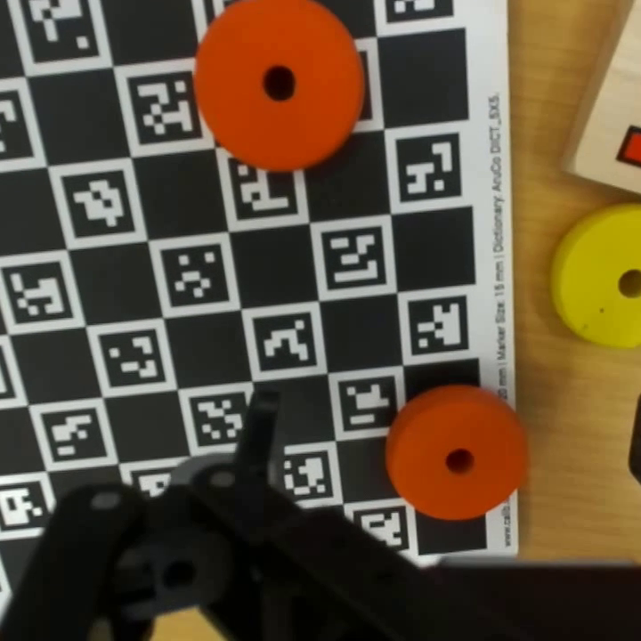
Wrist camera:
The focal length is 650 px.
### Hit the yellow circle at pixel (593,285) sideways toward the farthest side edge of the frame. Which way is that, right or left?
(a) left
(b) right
a

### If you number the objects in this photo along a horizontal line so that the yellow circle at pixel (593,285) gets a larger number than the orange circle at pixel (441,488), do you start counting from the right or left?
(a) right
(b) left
b

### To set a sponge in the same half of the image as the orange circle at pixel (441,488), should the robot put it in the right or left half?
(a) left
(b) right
b

